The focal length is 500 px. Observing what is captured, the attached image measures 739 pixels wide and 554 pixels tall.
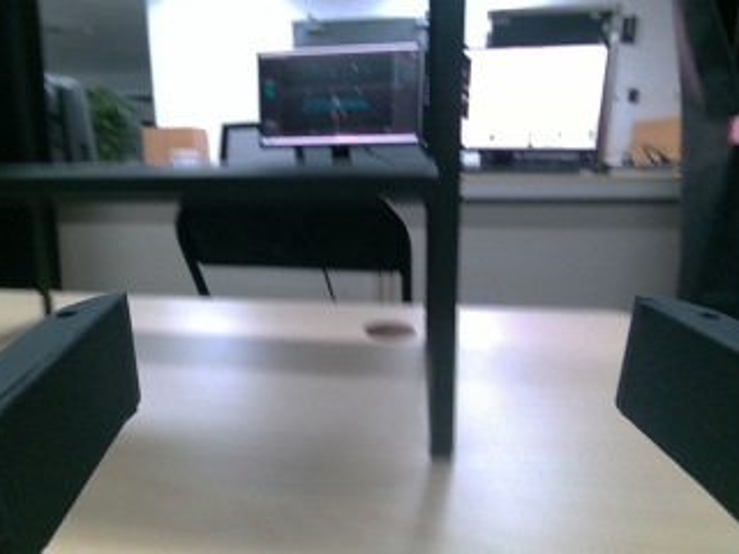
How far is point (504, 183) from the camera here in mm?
1538

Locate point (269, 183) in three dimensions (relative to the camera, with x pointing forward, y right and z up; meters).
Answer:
(0.224, -0.045, 0.042)

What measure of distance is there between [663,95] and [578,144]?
187.0 cm

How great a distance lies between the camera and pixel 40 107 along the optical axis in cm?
133.2

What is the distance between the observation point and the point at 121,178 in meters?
0.23

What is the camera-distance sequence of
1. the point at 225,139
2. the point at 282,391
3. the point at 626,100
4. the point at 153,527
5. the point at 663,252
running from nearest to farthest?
the point at 153,527, the point at 282,391, the point at 663,252, the point at 225,139, the point at 626,100

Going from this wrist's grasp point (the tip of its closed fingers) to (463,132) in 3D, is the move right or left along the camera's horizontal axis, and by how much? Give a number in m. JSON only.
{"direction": "right", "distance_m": 0.041}

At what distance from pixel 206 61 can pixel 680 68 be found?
10.138 ft

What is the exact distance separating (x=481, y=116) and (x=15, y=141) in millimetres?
1492

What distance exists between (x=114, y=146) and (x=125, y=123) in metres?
0.22

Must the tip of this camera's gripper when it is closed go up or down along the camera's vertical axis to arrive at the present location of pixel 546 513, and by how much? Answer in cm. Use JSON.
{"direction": "down", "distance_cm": 10.4}

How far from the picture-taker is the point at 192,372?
0.39 m

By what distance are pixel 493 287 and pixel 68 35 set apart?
4.12 metres

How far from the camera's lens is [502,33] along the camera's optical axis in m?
3.21

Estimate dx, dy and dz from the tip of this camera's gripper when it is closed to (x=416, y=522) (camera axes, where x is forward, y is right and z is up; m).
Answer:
(0.118, 0.021, -0.106)

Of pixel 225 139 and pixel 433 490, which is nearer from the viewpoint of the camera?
pixel 433 490

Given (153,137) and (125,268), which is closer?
(125,268)

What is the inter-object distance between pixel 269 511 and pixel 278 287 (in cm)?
141.7

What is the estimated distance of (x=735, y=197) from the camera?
1.22m

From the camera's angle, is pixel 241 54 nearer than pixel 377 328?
No

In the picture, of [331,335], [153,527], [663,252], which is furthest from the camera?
[663,252]

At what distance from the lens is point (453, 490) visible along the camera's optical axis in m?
0.26

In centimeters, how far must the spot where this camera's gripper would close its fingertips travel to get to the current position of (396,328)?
40.1

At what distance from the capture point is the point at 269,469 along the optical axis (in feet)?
0.88

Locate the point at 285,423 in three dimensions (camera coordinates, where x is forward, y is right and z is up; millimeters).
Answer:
(317, -54, -94)

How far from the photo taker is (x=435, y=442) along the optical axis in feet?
0.89

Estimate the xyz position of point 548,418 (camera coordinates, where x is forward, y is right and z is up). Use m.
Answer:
(0.332, 0.114, -0.091)
